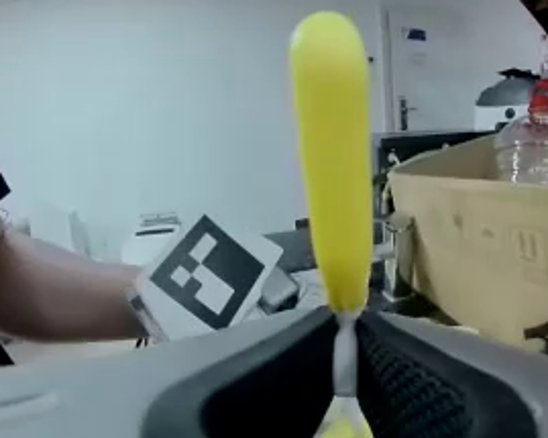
Q: What's the distance from my viewpoint to the spot at 540,145, in mm? Answer in JSON.
A: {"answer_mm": 480}
Q: What's the distance from my viewpoint to the spot at 510,204, in mm? Answer in JSON.
A: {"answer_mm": 266}
Q: What's the distance from my viewpoint to the spot at 408,298, in mm? Answer in JSON.
A: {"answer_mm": 559}
